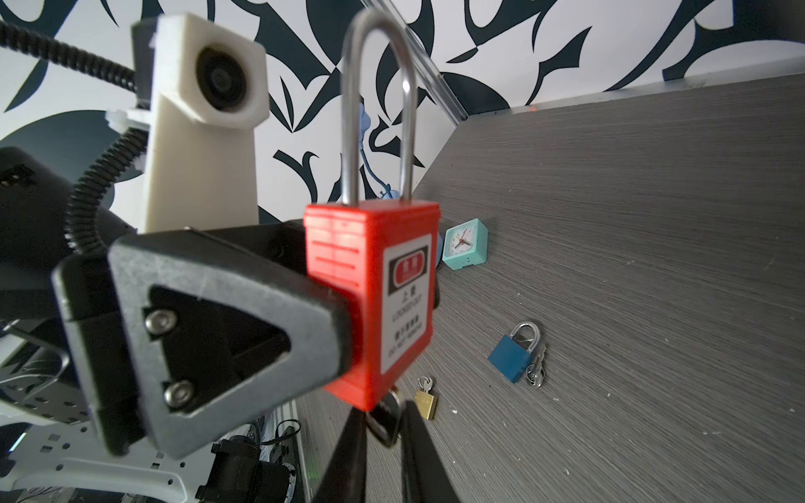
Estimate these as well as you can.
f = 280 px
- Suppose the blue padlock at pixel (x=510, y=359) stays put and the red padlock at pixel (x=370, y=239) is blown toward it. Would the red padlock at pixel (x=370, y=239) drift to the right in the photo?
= yes
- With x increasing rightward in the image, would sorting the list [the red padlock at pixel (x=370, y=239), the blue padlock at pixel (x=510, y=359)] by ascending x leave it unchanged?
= yes
